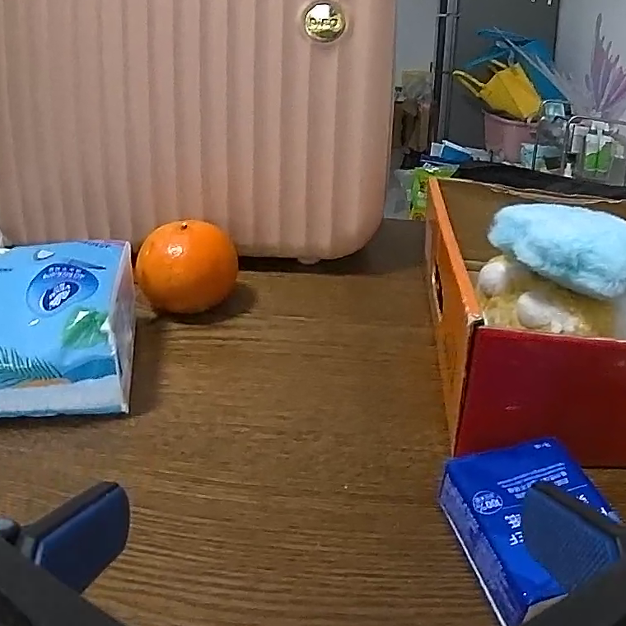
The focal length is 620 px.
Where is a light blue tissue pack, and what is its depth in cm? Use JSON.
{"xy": [2, 334], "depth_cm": 25.8}
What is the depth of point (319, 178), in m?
0.403
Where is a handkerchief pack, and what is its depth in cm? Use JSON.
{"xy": [504, 511], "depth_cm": 20.8}
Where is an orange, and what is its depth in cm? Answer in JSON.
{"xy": [187, 268], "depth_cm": 35.6}
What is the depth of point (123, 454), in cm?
26.6
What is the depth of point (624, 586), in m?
0.074
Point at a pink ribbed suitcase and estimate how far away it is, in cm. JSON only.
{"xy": [183, 99], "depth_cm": 37.7}
